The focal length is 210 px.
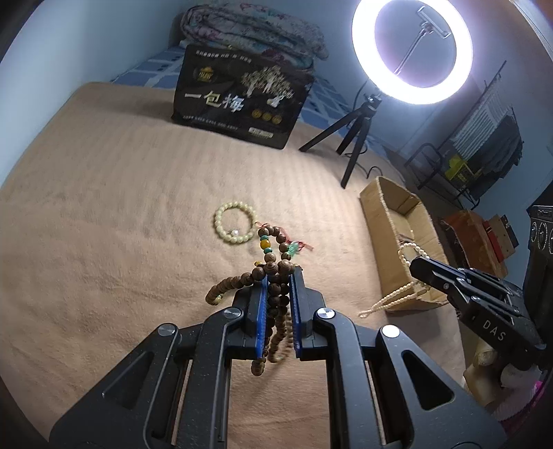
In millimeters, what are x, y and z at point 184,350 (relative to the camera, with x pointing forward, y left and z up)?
(62, 34, -49)

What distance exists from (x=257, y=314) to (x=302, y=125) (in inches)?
21.27

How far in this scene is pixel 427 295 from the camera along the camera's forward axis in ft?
1.082

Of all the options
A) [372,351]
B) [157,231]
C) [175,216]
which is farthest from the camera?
[175,216]

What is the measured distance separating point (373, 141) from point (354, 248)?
2.061 ft

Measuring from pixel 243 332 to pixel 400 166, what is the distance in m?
2.147

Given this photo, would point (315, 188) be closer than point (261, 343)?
No

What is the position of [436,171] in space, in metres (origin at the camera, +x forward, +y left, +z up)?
(1.476, -1.418, 0.417)

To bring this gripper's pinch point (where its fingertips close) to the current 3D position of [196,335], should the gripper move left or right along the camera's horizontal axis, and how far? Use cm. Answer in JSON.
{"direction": "left", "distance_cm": 3.1}

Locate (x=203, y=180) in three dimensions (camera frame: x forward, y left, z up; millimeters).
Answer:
(291, 105, 54)

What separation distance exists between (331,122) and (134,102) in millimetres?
618

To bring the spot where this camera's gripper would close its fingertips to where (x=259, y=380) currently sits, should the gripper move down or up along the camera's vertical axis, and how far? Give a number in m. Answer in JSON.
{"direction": "down", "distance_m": 0.128}

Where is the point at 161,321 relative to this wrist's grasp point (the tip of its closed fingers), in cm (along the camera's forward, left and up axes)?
(3.7, 11.2, -6.6)

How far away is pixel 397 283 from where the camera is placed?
26.7cm

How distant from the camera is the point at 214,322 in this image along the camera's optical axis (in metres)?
0.072

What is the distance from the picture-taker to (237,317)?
0.252ft

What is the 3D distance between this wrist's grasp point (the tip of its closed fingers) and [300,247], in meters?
0.164

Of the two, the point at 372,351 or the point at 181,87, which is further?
the point at 181,87

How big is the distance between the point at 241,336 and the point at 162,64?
858 millimetres

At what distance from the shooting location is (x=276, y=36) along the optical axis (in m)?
0.739

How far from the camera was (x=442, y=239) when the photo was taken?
129.6 centimetres

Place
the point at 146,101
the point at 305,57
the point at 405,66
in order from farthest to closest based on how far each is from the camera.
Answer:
the point at 305,57
the point at 146,101
the point at 405,66

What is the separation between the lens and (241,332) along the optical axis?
0.241 ft

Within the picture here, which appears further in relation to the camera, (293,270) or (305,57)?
(305,57)

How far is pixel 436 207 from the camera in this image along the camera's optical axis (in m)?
1.636

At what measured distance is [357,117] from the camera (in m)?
0.379
